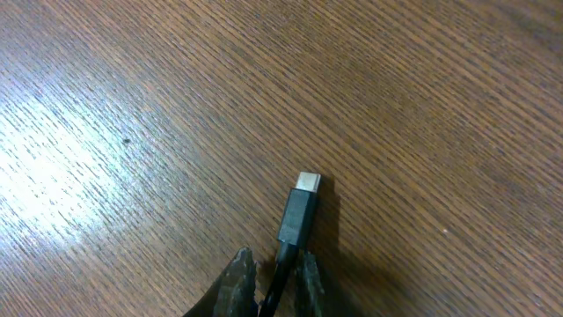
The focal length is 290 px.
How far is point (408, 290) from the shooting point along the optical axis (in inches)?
3.60

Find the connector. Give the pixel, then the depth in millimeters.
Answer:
(299, 216), 94 millimeters

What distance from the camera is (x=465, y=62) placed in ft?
0.32

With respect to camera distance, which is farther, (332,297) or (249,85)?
(249,85)

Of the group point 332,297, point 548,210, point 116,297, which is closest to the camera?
point 332,297

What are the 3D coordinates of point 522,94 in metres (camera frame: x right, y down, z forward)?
(0.080, -0.021, 0.093)

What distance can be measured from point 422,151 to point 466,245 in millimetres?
32

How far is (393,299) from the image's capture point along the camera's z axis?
0.09 meters

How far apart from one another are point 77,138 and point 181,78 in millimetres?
52

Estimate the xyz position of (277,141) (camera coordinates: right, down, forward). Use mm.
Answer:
(-1, -6, 105)

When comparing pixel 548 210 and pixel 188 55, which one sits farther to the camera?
pixel 188 55

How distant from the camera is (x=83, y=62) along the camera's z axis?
125mm

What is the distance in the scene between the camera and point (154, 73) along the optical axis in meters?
0.12

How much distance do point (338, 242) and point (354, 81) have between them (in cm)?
5.7

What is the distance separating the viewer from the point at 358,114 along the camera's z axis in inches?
4.00

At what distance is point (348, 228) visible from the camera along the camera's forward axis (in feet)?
0.32

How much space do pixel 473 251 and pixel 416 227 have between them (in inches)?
0.72

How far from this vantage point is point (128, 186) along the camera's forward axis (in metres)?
0.11
